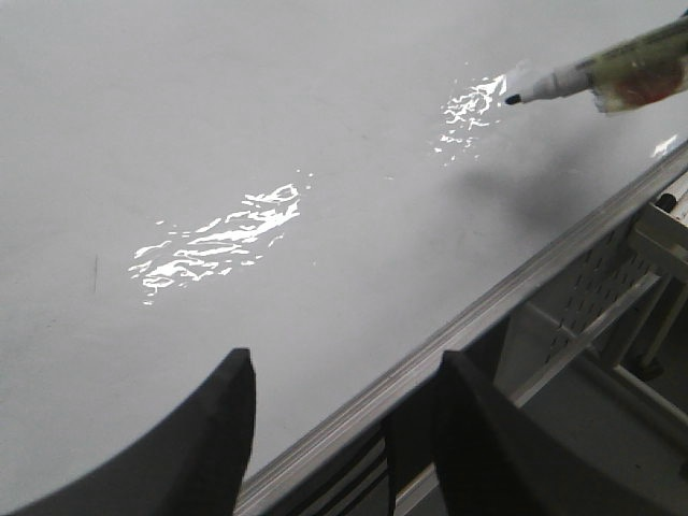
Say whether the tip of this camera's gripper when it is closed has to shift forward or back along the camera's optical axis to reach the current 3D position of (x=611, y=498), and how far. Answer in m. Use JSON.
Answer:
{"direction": "back", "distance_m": 0.051}

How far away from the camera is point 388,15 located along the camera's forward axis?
30.2 centimetres

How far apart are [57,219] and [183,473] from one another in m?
0.20

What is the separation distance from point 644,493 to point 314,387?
3.379ft

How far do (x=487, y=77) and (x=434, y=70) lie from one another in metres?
0.04

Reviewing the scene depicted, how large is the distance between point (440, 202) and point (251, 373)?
9.03 inches

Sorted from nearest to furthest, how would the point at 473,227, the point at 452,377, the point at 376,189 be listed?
1. the point at 452,377
2. the point at 376,189
3. the point at 473,227

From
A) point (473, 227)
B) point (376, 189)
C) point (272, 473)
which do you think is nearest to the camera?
point (272, 473)

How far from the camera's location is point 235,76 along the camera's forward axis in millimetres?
264

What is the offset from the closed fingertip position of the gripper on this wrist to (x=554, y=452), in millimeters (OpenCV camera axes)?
(30, -2, -40)

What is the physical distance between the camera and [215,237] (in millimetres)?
259

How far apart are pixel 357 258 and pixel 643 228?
0.44 meters

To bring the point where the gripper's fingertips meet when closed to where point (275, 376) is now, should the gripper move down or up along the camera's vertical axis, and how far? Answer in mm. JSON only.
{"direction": "down", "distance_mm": 39}

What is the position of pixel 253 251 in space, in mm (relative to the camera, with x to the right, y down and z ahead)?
(-46, 7, 267)

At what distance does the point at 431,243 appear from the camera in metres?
0.31

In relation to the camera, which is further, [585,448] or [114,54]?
[585,448]

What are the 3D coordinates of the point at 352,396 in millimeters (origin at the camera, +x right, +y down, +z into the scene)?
(4, 87, 290)

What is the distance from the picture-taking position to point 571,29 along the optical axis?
363mm

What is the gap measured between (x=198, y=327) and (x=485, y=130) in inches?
8.18

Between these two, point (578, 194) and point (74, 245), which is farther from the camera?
point (578, 194)

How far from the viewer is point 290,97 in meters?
0.28

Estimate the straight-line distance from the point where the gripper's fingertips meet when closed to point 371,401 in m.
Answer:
0.19

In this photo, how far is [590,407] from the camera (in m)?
1.15

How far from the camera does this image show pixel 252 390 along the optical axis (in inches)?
4.27

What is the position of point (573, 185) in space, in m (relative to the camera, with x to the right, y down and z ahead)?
(0.157, -0.035, 0.365)

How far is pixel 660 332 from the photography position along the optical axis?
1.11 m

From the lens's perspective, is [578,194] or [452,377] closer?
[452,377]
